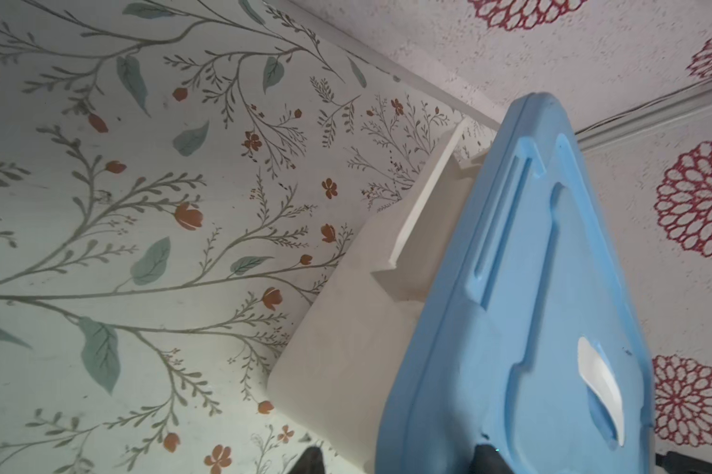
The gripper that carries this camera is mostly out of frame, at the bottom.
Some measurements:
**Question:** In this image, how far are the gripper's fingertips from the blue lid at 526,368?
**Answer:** Around 67 millimeters to the blue lid at 526,368.

